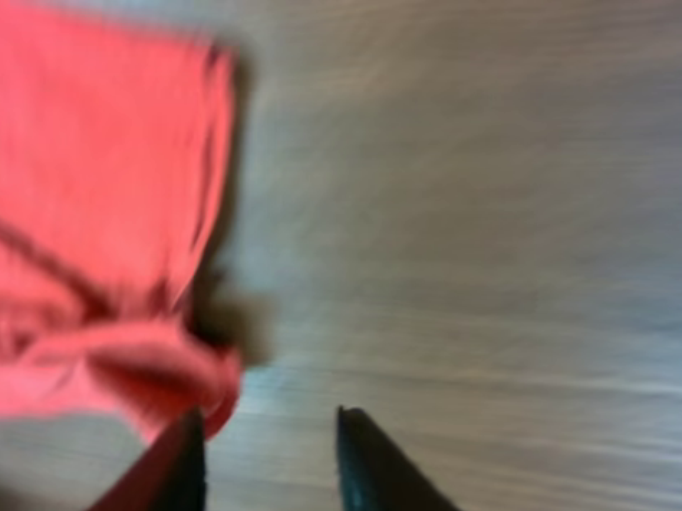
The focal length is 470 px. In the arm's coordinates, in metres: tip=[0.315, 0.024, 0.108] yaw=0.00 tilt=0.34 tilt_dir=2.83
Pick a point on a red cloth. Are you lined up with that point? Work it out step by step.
Red cloth: pixel (29, 121)
Going straight down, the gripper lands at: (370, 252)
Error right in the picture ≈ -0.180 m
Error up in the picture ≈ 0.052 m
Picture right, in the arm's axes = (cos(yaw), sin(yaw)) = (cos(0.00), sin(0.00)) = (1.000, 0.000)
Picture up, in the arm's axes = (-sin(yaw), cos(yaw)) = (0.000, 1.000)
Move = error right * picture right + error up * picture up = -0.180 * (1.000, 0.000) + 0.052 * (0.000, 1.000) = (-0.180, 0.052) m
New position = tip + move = (0.315, 0.024) + (-0.180, 0.052) = (0.135, 0.076) m
Length of the move = sqrt((-0.180)^2 + 0.052^2) = 0.187 m
Lined up (within 0.02 m)? 0.187 >= 0.02, so no
